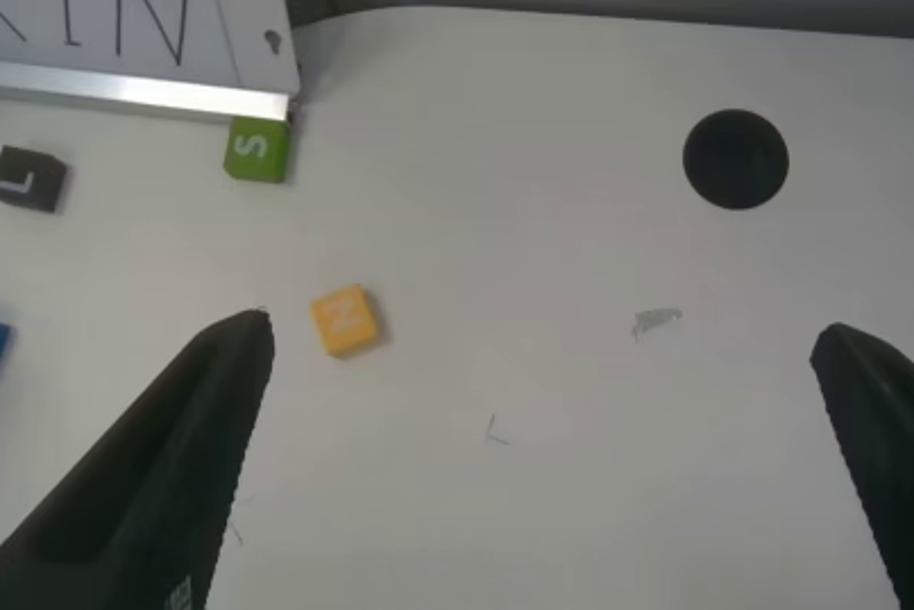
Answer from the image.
Not the length, the width: how wide is the green block @ (255, 162)?
1.3 inches.
From where this photo was taken, how far away is the green block @ (255, 162)?
15.8 inches.
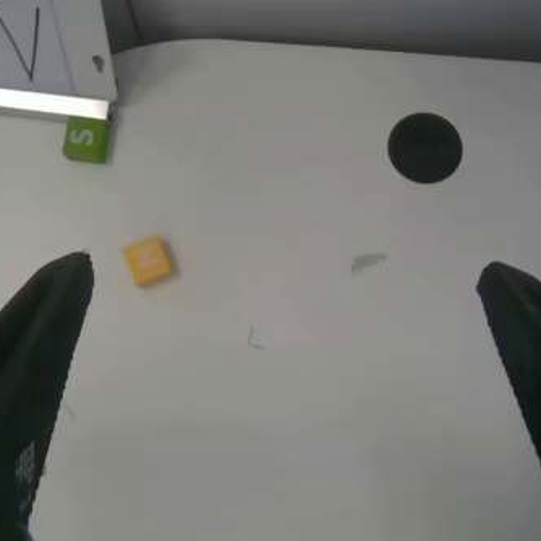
From where this photo was taken, how far away is the green block @ (88, 136)?
15.9 inches.
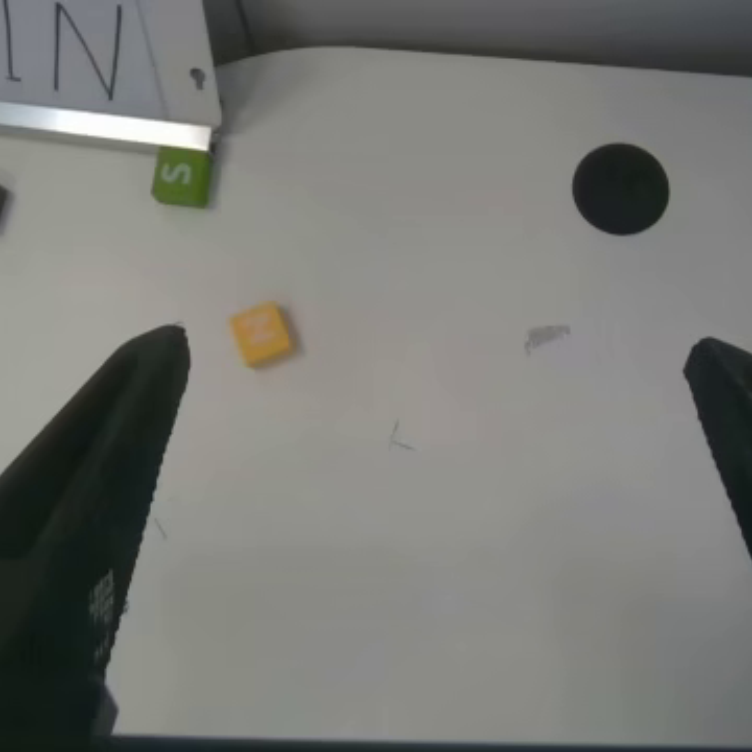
From where this photo was taken, how far away is the green block @ (182, 184)?
15.8 inches.
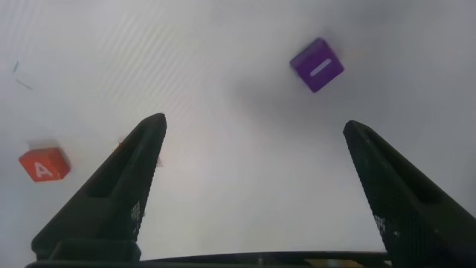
From where this photo was taken, how far away is the block @ (316, 64)?
7.2 inches.
